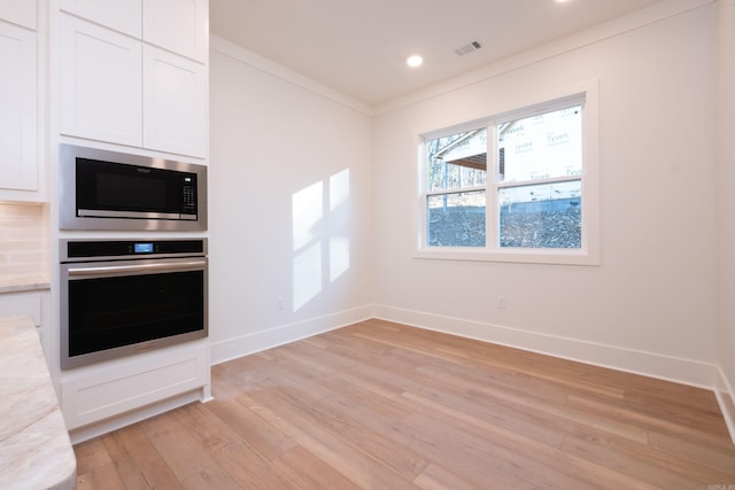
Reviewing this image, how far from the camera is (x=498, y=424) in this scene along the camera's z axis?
2.08m

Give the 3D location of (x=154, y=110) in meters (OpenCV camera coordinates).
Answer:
(-1.33, -0.84, 2.15)

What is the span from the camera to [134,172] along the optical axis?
210 centimetres

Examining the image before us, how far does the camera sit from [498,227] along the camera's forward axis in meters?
3.71

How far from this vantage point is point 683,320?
2.63m

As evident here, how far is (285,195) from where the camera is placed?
368 centimetres

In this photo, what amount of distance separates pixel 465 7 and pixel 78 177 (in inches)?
116

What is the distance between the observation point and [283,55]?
11.3 ft

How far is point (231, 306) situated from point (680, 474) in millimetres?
3233

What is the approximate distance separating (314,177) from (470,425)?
2.95 m

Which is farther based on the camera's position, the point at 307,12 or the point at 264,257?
the point at 264,257

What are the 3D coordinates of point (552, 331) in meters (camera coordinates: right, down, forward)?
(1.75, 0.81, 3.24)

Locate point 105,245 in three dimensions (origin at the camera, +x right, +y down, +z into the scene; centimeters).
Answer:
(-151, 0, 198)

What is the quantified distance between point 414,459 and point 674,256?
2.54 meters

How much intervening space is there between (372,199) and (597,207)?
105 inches

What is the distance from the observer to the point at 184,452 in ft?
5.99

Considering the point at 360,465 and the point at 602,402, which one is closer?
the point at 360,465

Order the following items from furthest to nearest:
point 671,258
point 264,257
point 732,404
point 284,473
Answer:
point 264,257
point 671,258
point 732,404
point 284,473

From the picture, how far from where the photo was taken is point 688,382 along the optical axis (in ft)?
8.50

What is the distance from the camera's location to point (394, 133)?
14.9 feet

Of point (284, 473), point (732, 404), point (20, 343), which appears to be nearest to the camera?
point (20, 343)

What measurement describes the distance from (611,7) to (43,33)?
3876mm

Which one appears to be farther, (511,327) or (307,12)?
(511,327)
